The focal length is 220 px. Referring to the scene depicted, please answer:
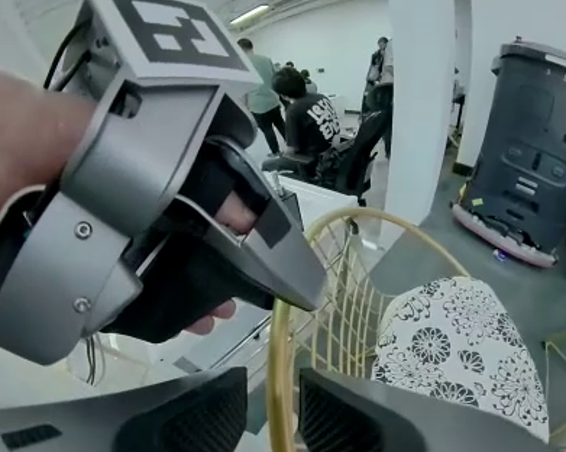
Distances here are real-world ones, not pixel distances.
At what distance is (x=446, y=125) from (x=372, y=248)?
91.7cm

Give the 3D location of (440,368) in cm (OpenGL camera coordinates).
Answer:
(28.5, -24.1, -28.8)

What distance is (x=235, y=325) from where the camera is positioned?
51.8cm

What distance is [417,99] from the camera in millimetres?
867

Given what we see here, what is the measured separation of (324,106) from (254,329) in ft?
4.61

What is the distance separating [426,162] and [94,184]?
126.0cm

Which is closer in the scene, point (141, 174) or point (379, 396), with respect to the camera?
point (379, 396)

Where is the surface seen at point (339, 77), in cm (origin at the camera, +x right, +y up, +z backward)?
(121.3, 322.2, -431.1)

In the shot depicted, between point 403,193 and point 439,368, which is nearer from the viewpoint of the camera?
point 439,368

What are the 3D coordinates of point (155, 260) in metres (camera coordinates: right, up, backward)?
(-0.077, -0.019, -0.118)

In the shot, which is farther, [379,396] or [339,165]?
[339,165]

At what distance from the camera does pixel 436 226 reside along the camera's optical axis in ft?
3.94

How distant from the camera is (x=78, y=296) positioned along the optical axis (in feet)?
0.21

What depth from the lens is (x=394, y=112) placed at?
0.98m

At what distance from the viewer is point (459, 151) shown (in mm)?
1541

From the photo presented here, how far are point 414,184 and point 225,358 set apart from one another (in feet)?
3.99

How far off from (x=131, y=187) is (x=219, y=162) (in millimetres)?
49

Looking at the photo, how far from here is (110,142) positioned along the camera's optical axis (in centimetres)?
6.6

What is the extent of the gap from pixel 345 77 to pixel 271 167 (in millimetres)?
3932

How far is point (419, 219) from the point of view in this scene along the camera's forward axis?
1199 mm

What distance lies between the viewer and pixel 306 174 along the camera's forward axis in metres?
1.50

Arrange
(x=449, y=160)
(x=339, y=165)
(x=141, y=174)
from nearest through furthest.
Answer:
(x=141, y=174), (x=339, y=165), (x=449, y=160)

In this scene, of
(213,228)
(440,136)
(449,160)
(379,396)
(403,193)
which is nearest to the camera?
(379,396)
